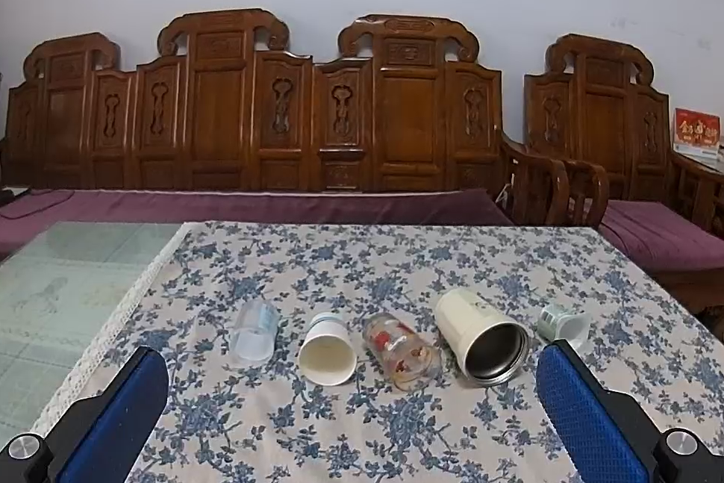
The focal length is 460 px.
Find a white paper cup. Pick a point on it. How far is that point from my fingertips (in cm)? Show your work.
Where the fingertips would meet: at (353, 338), depth ≈ 13.1 cm
White paper cup: at (327, 356), depth ≈ 52.9 cm
Forward = object depth − fingertip depth = 52.9 − 13.1 = 39.8 cm
Right of the fingertips ≈ -3.2 cm
Down from the fingertips ≈ 12.9 cm
Total distance = √(forward² + right² + down²) = √(39.8² + (-3.2)² + 12.9²) = 42.0 cm
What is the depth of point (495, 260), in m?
0.880
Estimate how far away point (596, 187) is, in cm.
110.9
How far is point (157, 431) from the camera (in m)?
0.431
